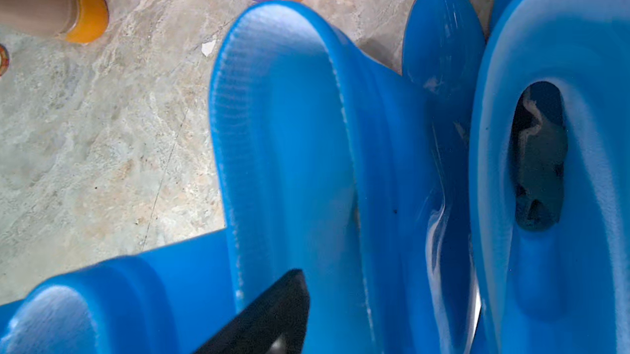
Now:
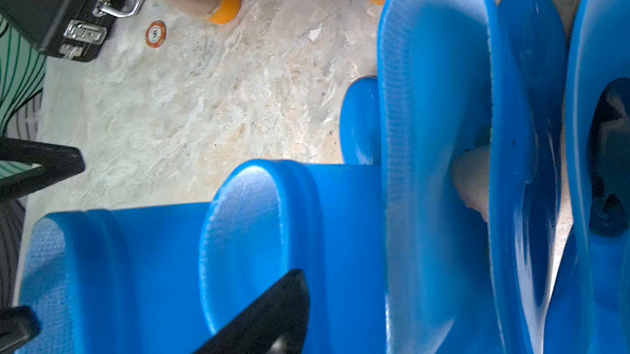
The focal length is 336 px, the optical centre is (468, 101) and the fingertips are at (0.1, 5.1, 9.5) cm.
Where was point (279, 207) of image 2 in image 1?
[93, 324]
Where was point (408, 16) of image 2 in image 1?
[255, 70]
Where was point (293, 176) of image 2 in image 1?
[116, 278]
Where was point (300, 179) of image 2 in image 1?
[127, 278]
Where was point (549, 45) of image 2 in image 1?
[467, 50]
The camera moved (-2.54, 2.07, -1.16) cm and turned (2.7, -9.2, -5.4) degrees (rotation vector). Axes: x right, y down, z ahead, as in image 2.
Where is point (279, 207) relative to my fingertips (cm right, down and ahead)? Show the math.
In image 1: (93, 324)
Lens distortion: small
With the camera's turn undone = (93, 324) rotated by (-2.7, 9.2, 5.4) degrees = (172, 282)
Parallax in x = 172 − 279 = -107 px
Pixels from centre = 172 − 468 = -296 px
Depth = (focal length × move right − pixels from centre × move ahead) / parallax = (336 × (-2.54) − (-296) × (-1.16)) / (-107) = (-853.44 − 343.36) / (-107) = -1196.8 / (-107) = 11.2 cm
Right of the camera ≈ -6.4 cm
Down from the camera ≈ 3.3 cm
Offset = (right, down, depth) − fingertips = (-6.4, 3.3, 11.2) − (0.1, 5.1, 9.5) = (-6.5, -1.8, 1.7) cm
Would the fingertips close on that exact spot? no
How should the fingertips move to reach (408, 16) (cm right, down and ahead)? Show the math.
In image 1: (255, 70)
Lens distortion: small
With the camera's turn undone = (255, 70) rotated by (-2.7, 9.2, 5.4) degrees = (328, 72)
Parallax in x = 328 − 408 = -80 px
Pixels from centre = 328 − 468 = -140 px
Depth = (focal length × move right − pixels from centre × move ahead) / parallax = (336 × (-2.54) − (-140) × (-1.16)) / (-80) = (-853.44 − 162.4) / (-80) = -1015.84 / (-80) = 12.7 cm
Right of the camera ≈ -2.3 cm
Down from the camera ≈ -3.0 cm
Offset = (right, down, depth) − fingertips = (-2.3, -3.0, 12.7) − (0.1, 5.1, 9.5) = (-2.4, -8.1, 3.2) cm
Would the fingertips close on that exact spot? no
